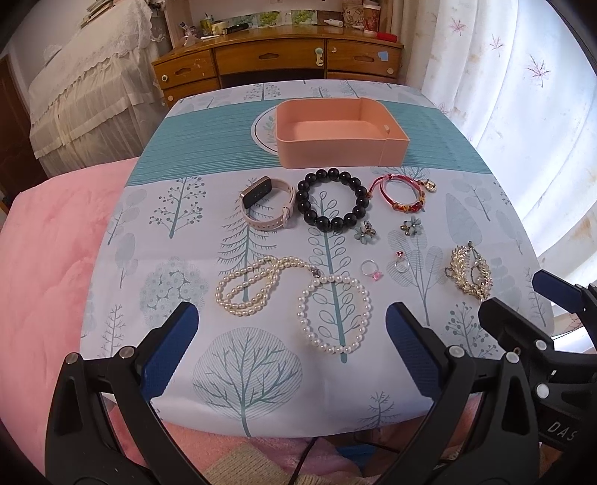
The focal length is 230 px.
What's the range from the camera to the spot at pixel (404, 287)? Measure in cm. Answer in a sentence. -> The camera sees the spot at pixel (404, 287) at a depth of 21.0 centimeters.
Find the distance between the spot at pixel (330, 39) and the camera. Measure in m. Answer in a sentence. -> The camera is separated from the spot at pixel (330, 39) by 0.693 meters.
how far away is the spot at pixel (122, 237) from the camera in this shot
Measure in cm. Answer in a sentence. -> From where the picture was taken, the spot at pixel (122, 237) is about 26.1 centimeters away.
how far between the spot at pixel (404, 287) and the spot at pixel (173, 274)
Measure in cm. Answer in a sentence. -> The vector from the spot at pixel (404, 287) to the spot at pixel (173, 274) has a length of 24.8 centimeters.
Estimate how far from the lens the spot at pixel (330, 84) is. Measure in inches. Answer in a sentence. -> The spot at pixel (330, 84) has a depth from the camera of 18.7 inches.
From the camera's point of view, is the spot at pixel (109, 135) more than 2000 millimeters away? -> No.
